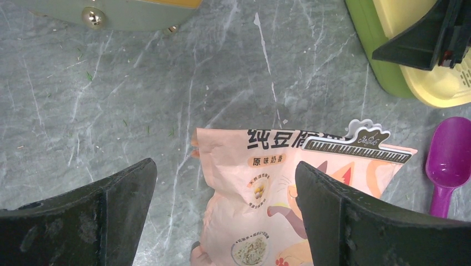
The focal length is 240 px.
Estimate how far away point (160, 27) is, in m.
0.29
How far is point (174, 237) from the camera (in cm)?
31.9
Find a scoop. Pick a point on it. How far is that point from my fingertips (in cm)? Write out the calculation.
Where the fingertips would meet: pixel (225, 162), depth: about 14.9 cm
Scoop: pixel (449, 160), depth: about 41.3 cm
Forward = object depth - fingertip depth = 41.3 - 14.9 = 26.4 cm
Right of the fingertips: about 37.9 cm
Down from the fingertips: about 2.8 cm
Total distance = sqrt(forward^2 + right^2 + down^2) = sqrt(26.4^2 + 37.9^2 + 2.8^2) = 46.3 cm
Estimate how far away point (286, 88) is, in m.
0.38
